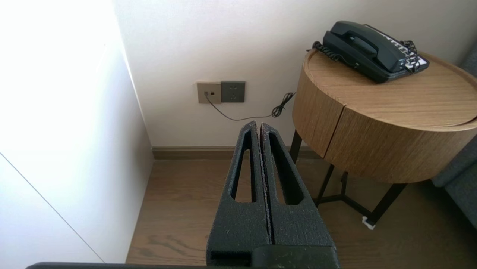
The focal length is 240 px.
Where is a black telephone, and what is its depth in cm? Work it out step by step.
Position in the image: (385, 58)
Opposite edges: (324, 35), (420, 71)
Size in the image = sqrt((420 - 324)^2 + (71 - 35)^2) = 103 px
Actual size: about 24.1 cm
Depth = focal length * actual size / size in the image = 240 * 24.1 / 103 = 56.2 cm
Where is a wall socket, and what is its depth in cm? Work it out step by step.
Position in the image: (206, 87)
Opposite edges: (197, 93), (220, 92)
Size in the image = sqrt((220 - 197)^2 + (93 - 92)^2) = 23 px
Actual size: about 8.8 cm
Depth = focal length * actual size / size in the image = 240 * 8.8 / 23 = 91.8 cm
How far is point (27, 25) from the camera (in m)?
0.42
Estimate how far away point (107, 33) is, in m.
0.70
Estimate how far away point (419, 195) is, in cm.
100.1
